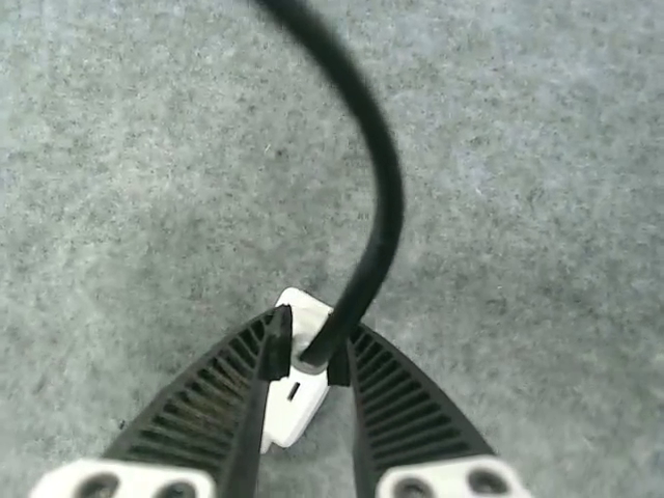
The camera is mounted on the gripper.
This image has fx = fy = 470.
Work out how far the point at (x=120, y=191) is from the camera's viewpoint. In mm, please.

The depth of the point at (x=120, y=191) is 205 millimetres.

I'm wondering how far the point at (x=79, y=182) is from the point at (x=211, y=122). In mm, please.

A straight line from the point at (x=211, y=122) to the point at (x=79, y=182) would be 65 millimetres long.

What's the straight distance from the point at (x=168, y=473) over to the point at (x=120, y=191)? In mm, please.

A string stretched from the point at (x=168, y=473) to the point at (x=120, y=191) would measure 160 millimetres.

